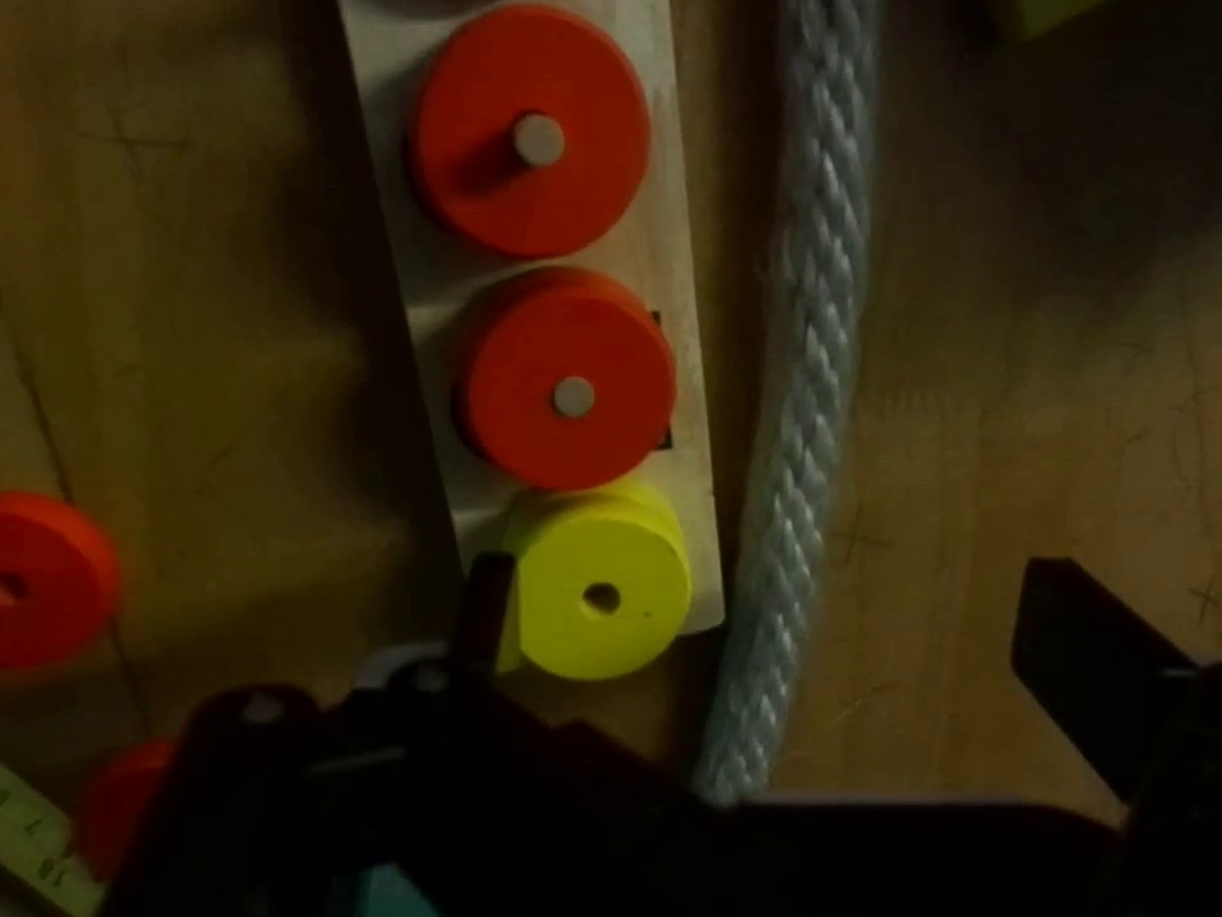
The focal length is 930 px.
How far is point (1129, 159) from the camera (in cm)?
19.0
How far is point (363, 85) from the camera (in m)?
0.152
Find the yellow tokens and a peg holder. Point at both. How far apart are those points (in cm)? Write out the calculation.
Yellow tokens: pixel (600, 548), depth ≈ 17.2 cm
Peg holder: pixel (438, 305), depth ≈ 16.9 cm
Offset in the image plane ≈ 5.3 cm
Depth offset = 17.2 - 16.9 = 0.3 cm
Distance = √(offset in the image plane² + depth offset²) = √(5.3² + 0.3²) = 5.3 cm
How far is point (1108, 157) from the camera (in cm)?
18.9
